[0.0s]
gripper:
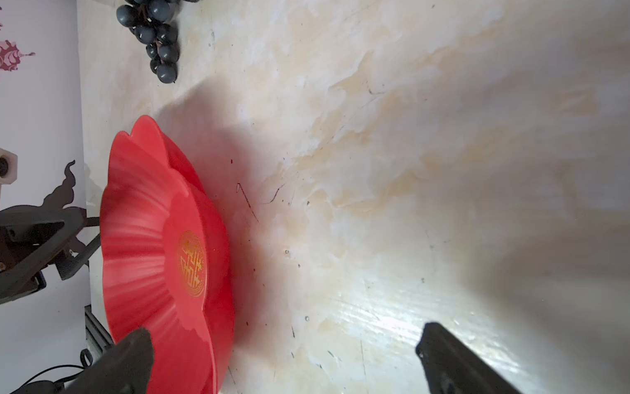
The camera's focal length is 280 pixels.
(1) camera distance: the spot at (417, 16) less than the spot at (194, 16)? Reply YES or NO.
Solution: YES
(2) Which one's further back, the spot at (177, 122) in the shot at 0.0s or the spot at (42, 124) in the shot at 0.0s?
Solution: the spot at (42, 124) in the shot at 0.0s
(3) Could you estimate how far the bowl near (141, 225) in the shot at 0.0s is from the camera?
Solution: approximately 26.8 cm
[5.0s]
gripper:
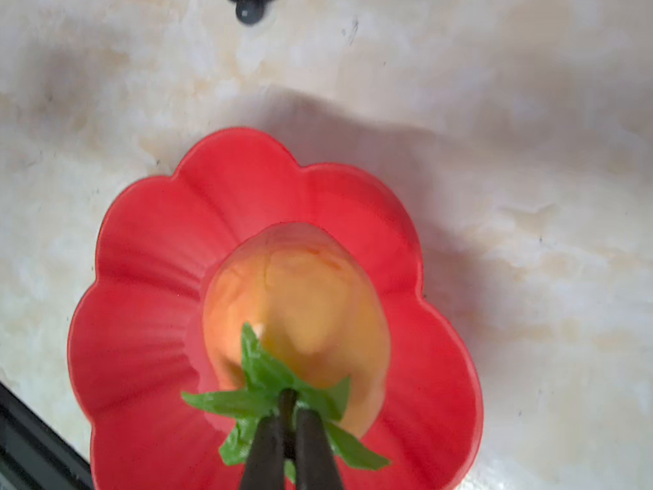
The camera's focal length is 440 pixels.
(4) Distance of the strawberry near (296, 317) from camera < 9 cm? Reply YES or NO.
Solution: NO
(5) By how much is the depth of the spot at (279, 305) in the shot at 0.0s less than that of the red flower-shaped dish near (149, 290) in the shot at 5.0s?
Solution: 10.8 cm
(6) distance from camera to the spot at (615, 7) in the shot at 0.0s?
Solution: approximately 9.1 cm
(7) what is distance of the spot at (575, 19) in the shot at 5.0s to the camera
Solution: approximately 23.3 cm
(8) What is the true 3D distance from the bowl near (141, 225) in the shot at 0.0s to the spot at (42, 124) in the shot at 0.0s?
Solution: approximately 55.5 cm
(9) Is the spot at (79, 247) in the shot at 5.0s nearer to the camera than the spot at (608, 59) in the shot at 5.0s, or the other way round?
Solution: the spot at (608, 59) in the shot at 5.0s
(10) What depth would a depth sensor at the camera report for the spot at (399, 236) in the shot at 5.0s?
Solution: approximately 22.0 cm
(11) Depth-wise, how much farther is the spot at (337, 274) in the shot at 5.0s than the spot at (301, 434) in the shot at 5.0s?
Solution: approximately 4.4 cm
